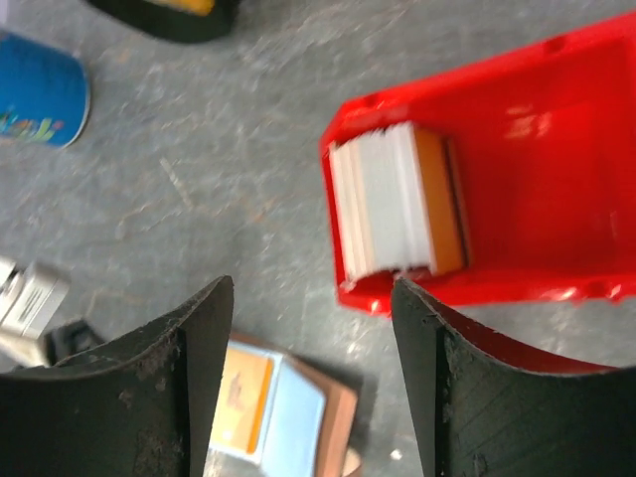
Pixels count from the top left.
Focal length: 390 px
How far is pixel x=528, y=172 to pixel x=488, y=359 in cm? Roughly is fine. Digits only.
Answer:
21
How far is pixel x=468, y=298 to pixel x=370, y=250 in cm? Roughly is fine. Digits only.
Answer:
6
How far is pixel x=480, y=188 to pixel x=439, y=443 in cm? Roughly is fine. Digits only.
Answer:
20
